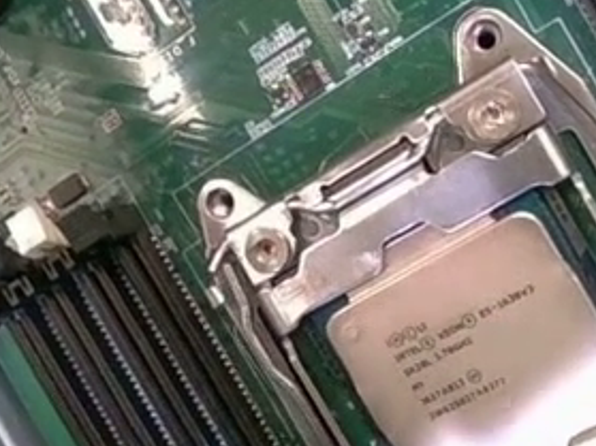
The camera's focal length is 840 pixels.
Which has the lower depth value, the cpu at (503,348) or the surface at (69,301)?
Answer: The cpu at (503,348) is closer to the camera.
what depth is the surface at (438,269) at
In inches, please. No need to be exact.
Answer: About 6 in from the camera.
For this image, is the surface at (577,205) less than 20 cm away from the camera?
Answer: Yes
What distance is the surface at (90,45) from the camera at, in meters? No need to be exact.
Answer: 0.17 m or so.
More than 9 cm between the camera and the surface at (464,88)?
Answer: Yes
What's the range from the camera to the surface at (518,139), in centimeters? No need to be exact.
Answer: The depth is 14 cm.
